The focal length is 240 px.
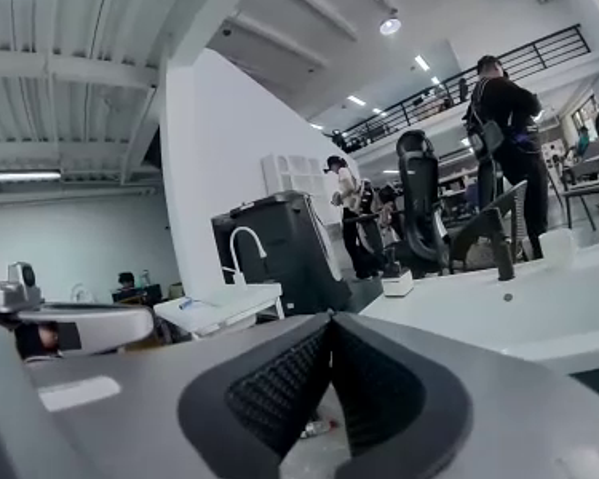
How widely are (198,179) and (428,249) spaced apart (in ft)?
5.398

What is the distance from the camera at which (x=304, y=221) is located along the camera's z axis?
1.813 meters

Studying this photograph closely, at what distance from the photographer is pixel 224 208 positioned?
9.016ft

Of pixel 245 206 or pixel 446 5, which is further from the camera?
pixel 446 5

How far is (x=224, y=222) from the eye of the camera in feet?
7.114

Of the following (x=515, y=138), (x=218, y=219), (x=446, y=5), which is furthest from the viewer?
(x=446, y=5)

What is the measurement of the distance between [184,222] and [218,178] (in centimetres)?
123.4

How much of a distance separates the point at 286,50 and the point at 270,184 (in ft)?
16.809

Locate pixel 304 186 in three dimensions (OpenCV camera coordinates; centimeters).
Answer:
(6.0, -77.8, 348.5)

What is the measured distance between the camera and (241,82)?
10.605ft

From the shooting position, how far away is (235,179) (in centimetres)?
291.7

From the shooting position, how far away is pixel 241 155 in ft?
9.986

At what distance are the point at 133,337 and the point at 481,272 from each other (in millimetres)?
727

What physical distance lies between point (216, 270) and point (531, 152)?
2.373m

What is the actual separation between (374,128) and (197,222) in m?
6.649

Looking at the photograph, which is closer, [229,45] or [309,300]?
[309,300]

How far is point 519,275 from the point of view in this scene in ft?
1.450

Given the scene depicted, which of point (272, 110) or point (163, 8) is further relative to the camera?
point (272, 110)

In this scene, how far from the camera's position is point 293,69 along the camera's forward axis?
21.153 feet

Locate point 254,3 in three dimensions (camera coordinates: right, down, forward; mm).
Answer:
(-1276, -5321, 4040)

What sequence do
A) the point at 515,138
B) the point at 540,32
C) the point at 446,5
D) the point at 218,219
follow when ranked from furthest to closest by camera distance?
the point at 446,5
the point at 540,32
the point at 218,219
the point at 515,138

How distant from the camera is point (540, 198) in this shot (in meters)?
1.175

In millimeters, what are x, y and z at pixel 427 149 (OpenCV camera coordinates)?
(748, -520, 1224)
